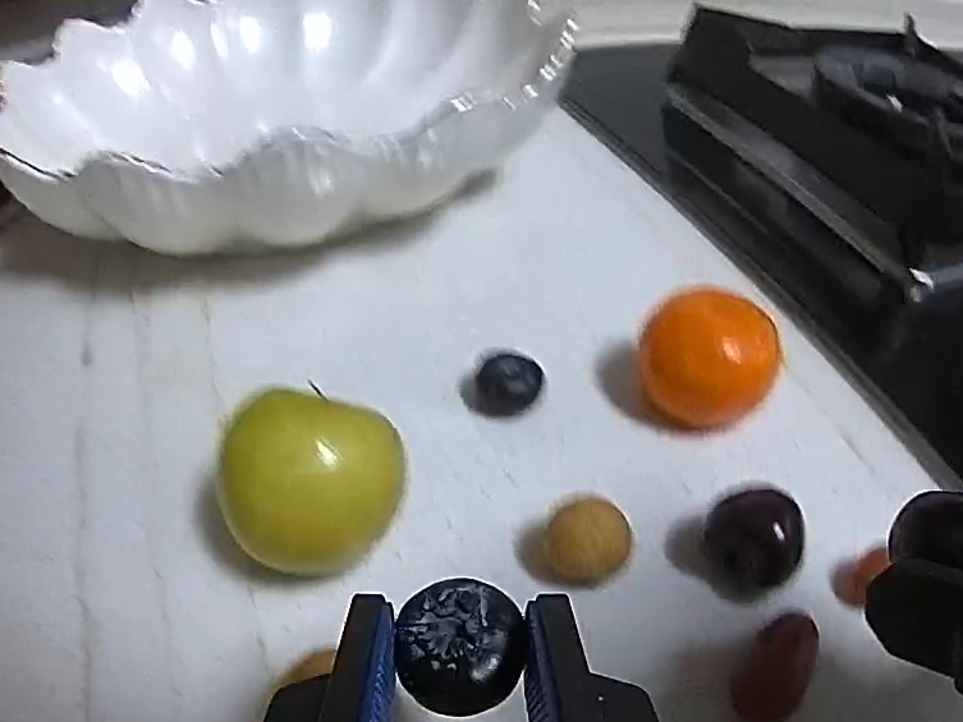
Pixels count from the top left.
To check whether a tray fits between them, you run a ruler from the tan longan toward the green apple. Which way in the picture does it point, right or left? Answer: left
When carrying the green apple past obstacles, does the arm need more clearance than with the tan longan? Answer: yes
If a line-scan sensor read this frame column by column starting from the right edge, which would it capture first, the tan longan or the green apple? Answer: the tan longan
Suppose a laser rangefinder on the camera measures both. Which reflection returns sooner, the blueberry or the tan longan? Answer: the blueberry
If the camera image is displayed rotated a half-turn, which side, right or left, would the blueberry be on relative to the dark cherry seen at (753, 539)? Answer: right
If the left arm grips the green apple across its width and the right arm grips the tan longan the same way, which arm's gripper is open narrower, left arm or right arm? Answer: right arm
